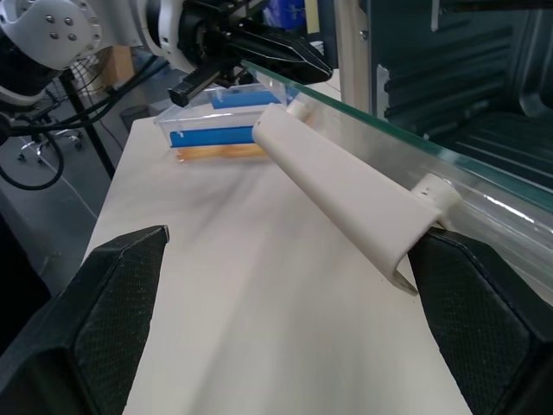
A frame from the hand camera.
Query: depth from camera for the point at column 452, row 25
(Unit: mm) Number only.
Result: 282
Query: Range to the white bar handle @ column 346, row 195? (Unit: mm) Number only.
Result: 107
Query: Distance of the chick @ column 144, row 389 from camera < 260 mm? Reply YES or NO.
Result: Chick not visible
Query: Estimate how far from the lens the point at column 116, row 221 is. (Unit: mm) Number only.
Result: 393
